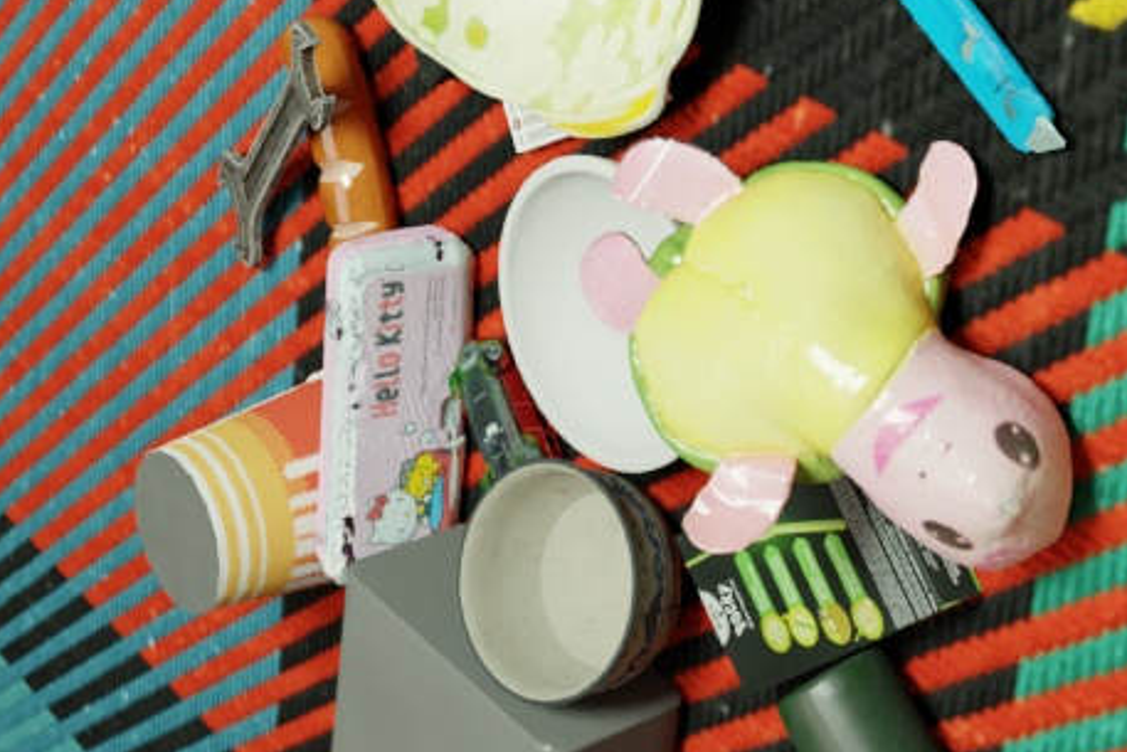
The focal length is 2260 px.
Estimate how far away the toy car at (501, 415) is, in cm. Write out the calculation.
Opposite edges: (466, 343), (516, 469)
Actual size ≈ 6.9 cm
Size in the image = sqrt((516 - 466)^2 + (469 - 343)^2) = 136 px
Distance = focal length * actual size / size in the image = 2260 * 6.9 / 136 = 114.7 cm
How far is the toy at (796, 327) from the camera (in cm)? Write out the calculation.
Opposite edges: (621, 158), (1058, 537)
Actual size ≈ 23.6 cm
Size in the image = sqrt((1058 - 621)^2 + (537 - 158)^2) = 578 px
Distance = focal length * actual size / size in the image = 2260 * 23.6 / 578 = 92.3 cm
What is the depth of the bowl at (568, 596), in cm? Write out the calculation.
Opposite edges: (559, 460), (559, 704)
Actual size ≈ 11.9 cm
Size in the image = 704 - 460 = 244 px
Distance = focal length * actual size / size in the image = 2260 * 11.9 / 244 = 110.2 cm
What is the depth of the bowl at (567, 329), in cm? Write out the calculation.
Opposite edges: (595, 154), (595, 464)
Actual size ≈ 14.5 cm
Size in the image = 464 - 154 = 310 px
Distance = focal length * actual size / size in the image = 2260 * 14.5 / 310 = 105.7 cm
